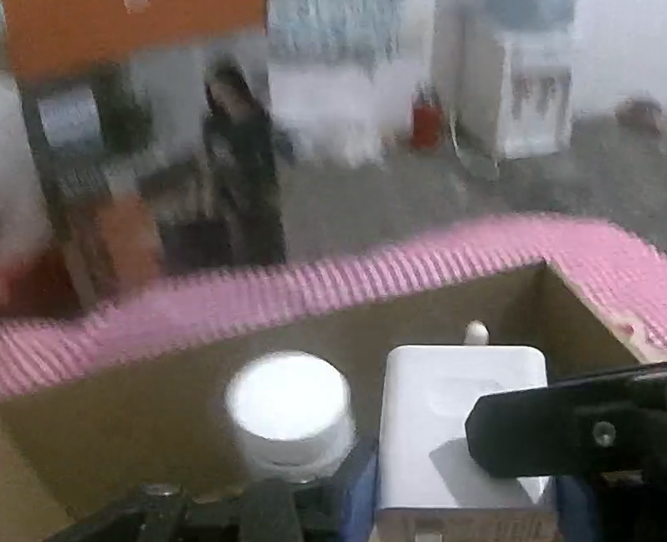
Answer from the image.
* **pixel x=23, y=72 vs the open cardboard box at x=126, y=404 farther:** Pixel x=23, y=72
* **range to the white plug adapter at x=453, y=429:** 0.126 meters
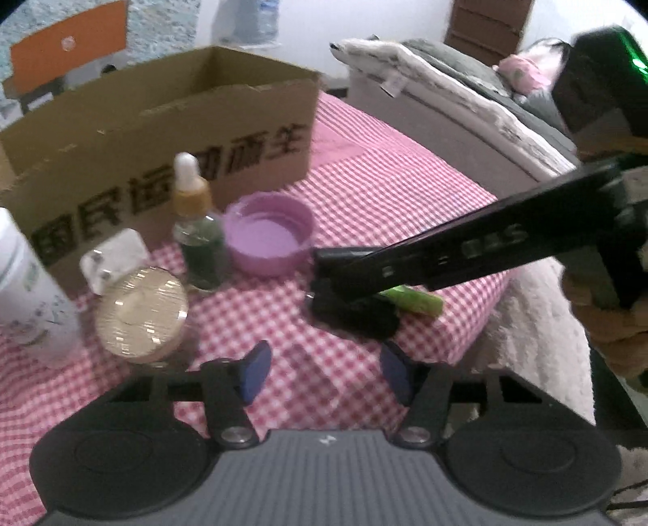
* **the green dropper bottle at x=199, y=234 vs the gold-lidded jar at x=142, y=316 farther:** The green dropper bottle
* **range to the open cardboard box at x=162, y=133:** 0.155 meters
